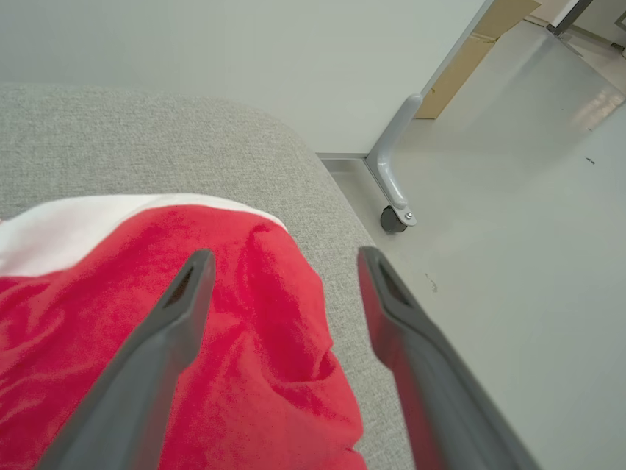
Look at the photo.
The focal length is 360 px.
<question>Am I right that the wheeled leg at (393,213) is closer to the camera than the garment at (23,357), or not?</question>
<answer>No</answer>
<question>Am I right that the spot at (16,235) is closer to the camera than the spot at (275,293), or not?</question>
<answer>Yes</answer>
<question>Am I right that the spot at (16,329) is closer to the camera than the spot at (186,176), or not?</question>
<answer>Yes</answer>
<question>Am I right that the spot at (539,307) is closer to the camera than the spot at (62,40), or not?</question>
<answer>No</answer>
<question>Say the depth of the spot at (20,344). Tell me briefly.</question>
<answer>Looks like 0.085 m.</answer>
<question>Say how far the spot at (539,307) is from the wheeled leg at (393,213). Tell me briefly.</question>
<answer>About 0.438 m, straight-line.</answer>
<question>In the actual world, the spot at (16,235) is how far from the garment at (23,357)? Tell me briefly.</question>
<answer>Roughly 0.043 m in a straight line.</answer>
